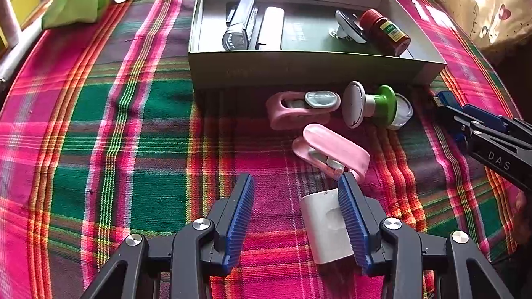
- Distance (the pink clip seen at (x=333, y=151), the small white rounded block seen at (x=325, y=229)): 4.5 cm
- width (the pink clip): 2.5 cm
